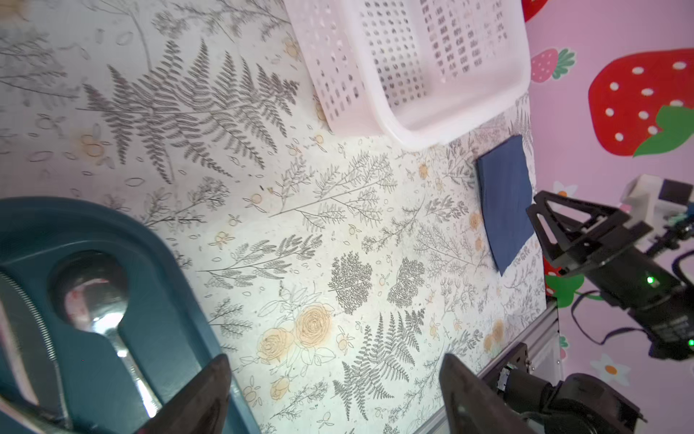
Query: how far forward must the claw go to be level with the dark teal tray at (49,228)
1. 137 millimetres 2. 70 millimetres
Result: 2
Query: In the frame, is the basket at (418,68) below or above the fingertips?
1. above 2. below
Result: 1
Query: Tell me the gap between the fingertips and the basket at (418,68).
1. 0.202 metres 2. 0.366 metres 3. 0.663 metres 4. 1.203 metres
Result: 2
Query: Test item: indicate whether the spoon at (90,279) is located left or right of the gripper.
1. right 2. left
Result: 2
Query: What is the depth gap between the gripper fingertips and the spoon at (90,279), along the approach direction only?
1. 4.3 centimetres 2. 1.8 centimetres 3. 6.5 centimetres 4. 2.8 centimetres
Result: 3
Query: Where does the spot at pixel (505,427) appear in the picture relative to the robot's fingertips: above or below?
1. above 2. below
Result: 2
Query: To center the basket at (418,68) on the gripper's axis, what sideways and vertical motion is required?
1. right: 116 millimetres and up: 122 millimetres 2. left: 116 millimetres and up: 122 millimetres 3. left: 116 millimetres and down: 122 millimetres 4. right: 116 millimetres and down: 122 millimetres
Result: 1
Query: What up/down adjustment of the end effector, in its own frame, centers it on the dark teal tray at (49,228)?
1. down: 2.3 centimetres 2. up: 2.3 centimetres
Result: 2
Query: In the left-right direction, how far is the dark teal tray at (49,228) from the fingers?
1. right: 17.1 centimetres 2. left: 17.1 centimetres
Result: 2
